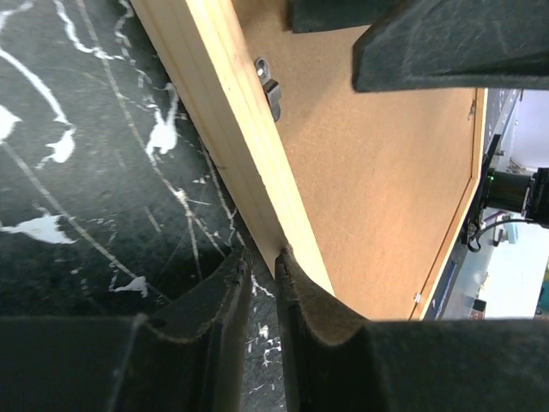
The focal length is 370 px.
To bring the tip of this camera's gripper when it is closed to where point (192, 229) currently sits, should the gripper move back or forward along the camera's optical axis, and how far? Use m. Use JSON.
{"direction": "back", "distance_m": 0.023}

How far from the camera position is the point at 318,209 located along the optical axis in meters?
0.18

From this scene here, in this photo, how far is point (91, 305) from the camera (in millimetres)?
101

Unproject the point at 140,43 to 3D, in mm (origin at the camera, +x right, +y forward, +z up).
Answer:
(-36, 97, 43)

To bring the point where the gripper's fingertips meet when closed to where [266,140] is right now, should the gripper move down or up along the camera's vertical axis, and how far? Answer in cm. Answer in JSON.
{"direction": "up", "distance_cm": 4.0}

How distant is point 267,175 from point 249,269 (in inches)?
1.80

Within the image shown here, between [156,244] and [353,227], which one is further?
[353,227]

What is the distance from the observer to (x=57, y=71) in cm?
8.2

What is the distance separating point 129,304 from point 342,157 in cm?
12.5

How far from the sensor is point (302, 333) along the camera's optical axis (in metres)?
0.07

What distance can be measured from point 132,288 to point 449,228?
415 millimetres

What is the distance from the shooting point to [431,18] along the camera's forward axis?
83 millimetres

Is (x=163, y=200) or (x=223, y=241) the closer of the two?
(x=163, y=200)

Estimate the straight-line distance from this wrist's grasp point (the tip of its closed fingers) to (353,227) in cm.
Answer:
8.8

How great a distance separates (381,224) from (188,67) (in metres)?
0.19

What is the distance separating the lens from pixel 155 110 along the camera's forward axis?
0.345 feet

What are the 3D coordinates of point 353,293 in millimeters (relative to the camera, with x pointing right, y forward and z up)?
(51, 239, -57)

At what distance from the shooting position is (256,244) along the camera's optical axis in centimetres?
15.3

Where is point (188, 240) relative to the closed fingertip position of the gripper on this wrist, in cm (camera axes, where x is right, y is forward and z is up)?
(-2.3, -2.3, 0.7)

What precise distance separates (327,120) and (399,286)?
202 mm

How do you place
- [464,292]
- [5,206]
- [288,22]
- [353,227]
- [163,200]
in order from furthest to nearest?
1. [464,292]
2. [353,227]
3. [288,22]
4. [163,200]
5. [5,206]

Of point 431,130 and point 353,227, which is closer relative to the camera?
point 353,227

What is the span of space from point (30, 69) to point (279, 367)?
0.573 feet

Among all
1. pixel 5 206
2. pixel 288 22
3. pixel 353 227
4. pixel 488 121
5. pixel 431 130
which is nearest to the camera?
pixel 5 206

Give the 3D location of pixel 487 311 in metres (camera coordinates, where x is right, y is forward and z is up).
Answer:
(0.581, 1.013, -0.287)

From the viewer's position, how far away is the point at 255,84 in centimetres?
10.7

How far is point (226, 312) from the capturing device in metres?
0.09
